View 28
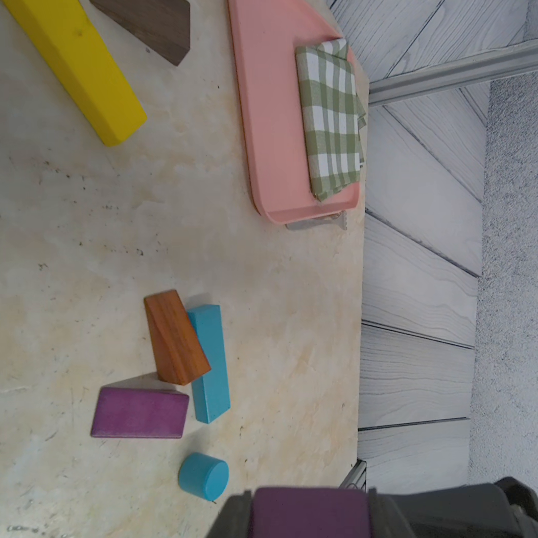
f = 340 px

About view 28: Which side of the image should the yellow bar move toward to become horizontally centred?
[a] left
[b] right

[b]

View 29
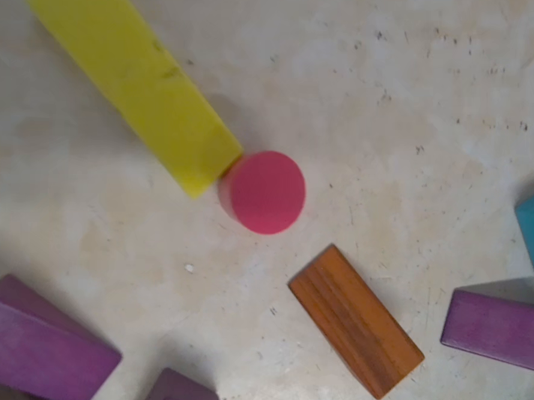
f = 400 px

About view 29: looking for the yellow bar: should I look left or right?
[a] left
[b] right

[a]

